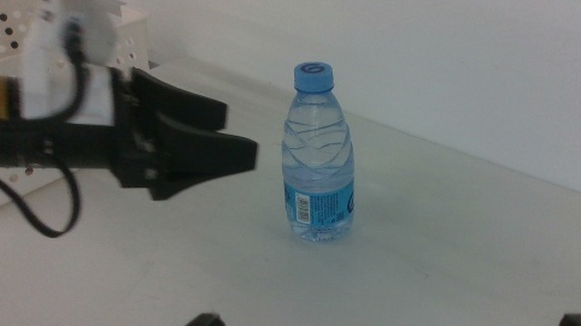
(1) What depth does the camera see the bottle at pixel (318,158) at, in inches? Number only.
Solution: 18.1
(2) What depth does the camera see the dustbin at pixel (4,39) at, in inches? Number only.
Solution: 25.2
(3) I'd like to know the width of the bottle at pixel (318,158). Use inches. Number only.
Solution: 2.4
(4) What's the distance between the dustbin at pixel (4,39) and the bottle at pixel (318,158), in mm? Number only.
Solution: 453
